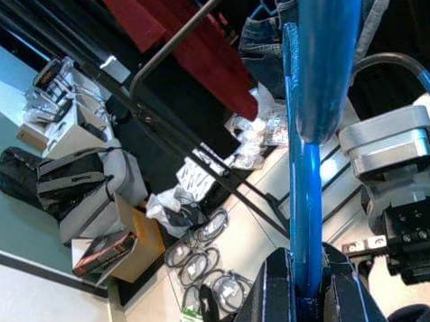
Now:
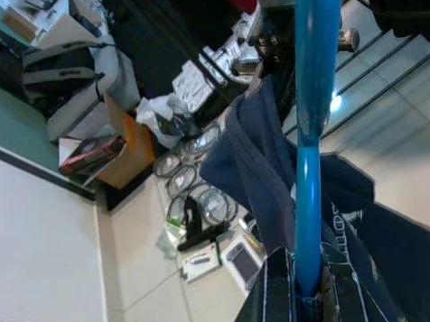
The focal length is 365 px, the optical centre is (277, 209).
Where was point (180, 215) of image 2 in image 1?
[195, 304]
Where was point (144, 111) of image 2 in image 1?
[153, 206]
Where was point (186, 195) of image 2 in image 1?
[200, 283]
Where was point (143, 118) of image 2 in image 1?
[152, 213]
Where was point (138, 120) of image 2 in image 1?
[148, 215]
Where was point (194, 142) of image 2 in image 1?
[203, 230]
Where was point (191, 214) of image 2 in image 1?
[207, 303]
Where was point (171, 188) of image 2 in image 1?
[183, 278]
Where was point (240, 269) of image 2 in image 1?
out of view
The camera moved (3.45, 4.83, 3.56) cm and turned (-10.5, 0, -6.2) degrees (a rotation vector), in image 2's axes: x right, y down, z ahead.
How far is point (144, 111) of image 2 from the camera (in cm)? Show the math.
Same point in image 1: (153, 206)
Lens distortion: small
Without the rotation = (153, 206) rotated by (10.5, 0, 6.2) degrees = (155, 125)
Shift in y = 125 - 111 = 14 px
Pixels from centre = 125 - 209 = -84 px
Depth = (focal length * move down - pixels from centre * move ahead) / shift = (365 * 4.83 - (-84) * 3.56) / 14 = (1762.95 - (-299.04)) / 14 = 2061.99 / 14 = 147.3 cm
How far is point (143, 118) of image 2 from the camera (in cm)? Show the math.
Same point in image 1: (152, 213)
Lens distortion: small
Without the rotation = (152, 213) rotated by (10.5, 0, 6.2) degrees = (154, 132)
Shift in y = 132 - 118 = 14 px
Pixels from centre = 132 - 209 = -77 px
Depth = (focal length * move down - pixels from centre * move ahead) / shift = (365 * 4.83 - (-77) * 3.56) / 14 = (1762.95 - (-274.12)) / 14 = 2037.07 / 14 = 145.5 cm
